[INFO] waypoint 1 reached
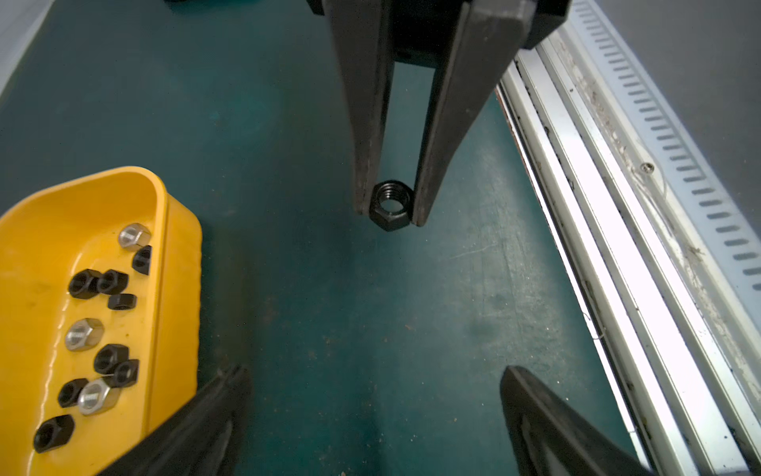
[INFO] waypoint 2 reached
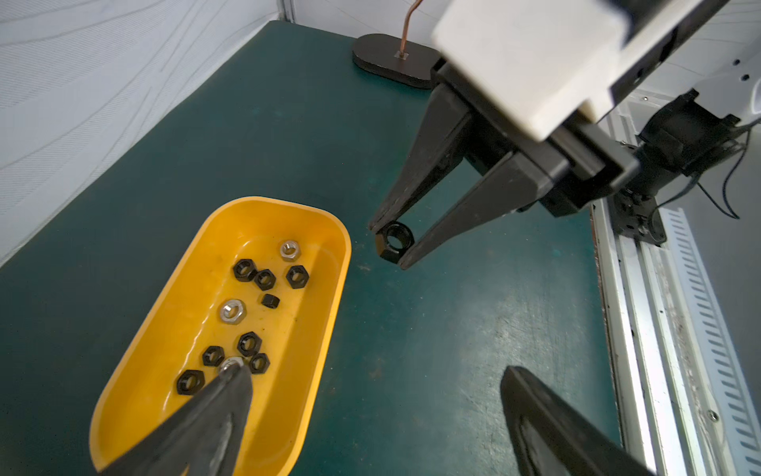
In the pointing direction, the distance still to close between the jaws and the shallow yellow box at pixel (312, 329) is 6.2 inches.
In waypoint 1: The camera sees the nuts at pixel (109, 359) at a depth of 9.1 inches.
